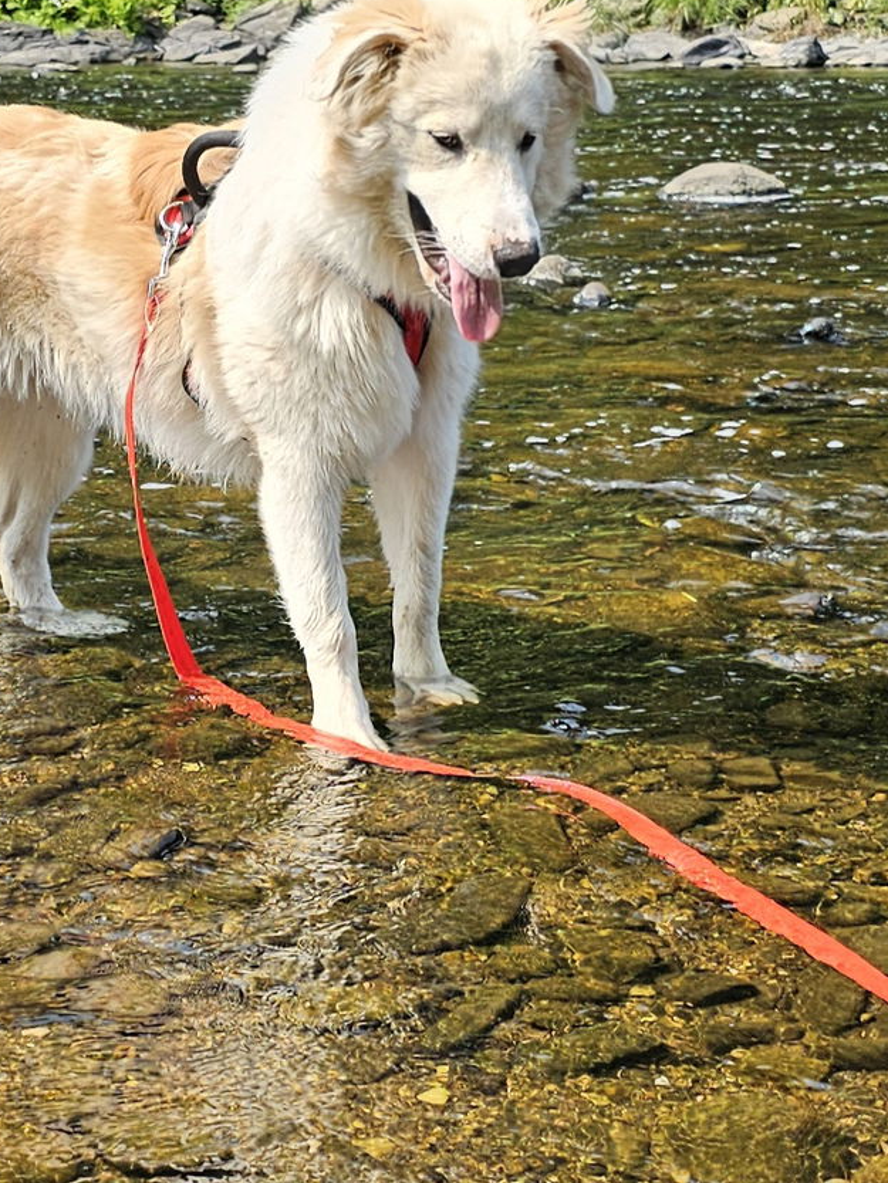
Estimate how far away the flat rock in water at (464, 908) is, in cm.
376.4
